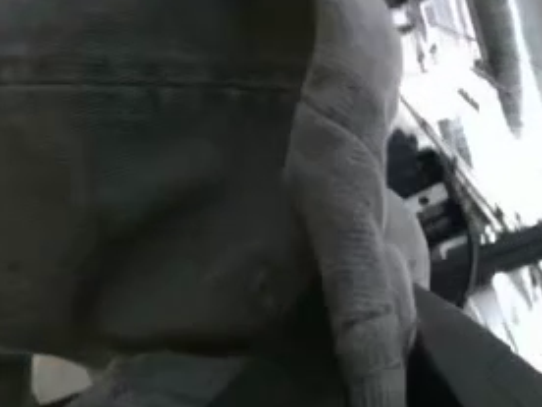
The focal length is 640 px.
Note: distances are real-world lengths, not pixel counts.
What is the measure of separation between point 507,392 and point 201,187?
6.0 cm

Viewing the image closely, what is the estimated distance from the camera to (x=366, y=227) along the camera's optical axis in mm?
87

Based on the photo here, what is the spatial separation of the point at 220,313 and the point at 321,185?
31mm

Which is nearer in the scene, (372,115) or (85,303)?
(372,115)

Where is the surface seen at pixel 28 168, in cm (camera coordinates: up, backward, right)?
(0.6, -11.0, -4.1)

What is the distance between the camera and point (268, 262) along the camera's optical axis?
4.09 inches

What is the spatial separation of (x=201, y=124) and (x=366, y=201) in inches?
1.31

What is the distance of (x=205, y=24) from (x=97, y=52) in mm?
19

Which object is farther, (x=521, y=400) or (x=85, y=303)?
(x=85, y=303)

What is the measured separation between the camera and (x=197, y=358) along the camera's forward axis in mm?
110

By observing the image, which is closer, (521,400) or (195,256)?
(521,400)

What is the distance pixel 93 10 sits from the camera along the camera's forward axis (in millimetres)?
105

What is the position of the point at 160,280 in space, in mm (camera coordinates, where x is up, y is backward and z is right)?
(-13, -111, -19)

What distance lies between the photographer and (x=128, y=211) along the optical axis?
0.109m

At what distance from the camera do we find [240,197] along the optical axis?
0.106 m

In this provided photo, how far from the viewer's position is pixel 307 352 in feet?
0.248

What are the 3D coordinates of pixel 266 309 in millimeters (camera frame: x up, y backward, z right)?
(-17, -104, -1)

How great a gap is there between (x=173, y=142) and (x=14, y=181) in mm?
29

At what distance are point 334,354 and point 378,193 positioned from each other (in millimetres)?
26

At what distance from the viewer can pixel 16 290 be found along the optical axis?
0.373 ft

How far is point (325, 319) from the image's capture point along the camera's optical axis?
8.4 cm

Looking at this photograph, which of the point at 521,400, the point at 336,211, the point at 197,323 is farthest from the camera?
the point at 197,323

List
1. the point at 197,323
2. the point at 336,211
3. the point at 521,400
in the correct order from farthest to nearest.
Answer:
1. the point at 197,323
2. the point at 336,211
3. the point at 521,400
